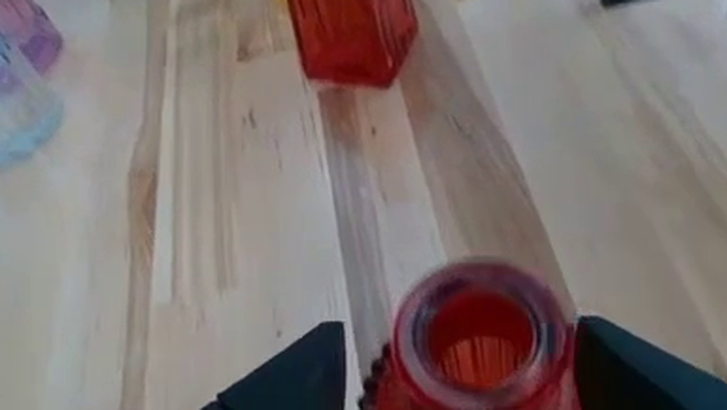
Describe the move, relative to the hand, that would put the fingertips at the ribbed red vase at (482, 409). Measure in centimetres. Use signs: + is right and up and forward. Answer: +0.2, -0.5, -1.2
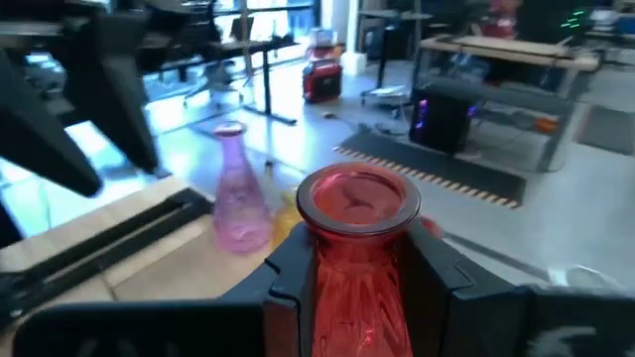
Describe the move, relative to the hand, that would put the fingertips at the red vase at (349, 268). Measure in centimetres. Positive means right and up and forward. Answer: -0.3, +0.0, -1.9
